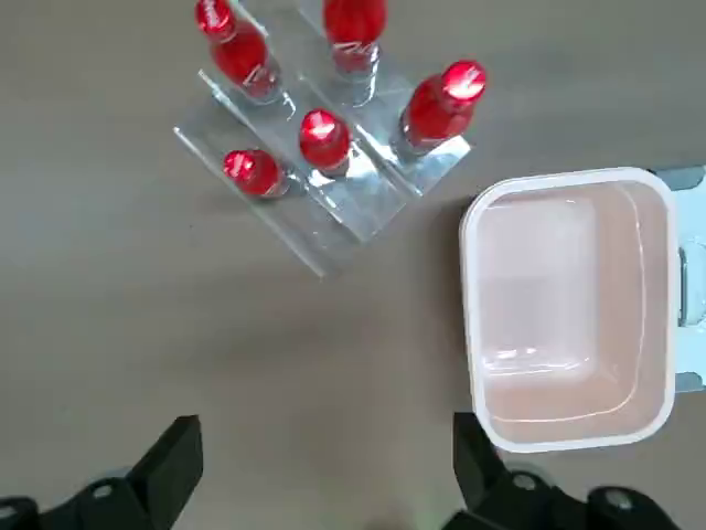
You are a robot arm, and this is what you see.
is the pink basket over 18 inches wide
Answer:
no
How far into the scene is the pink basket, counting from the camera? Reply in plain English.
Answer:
The camera is separated from the pink basket by 25.0 inches.
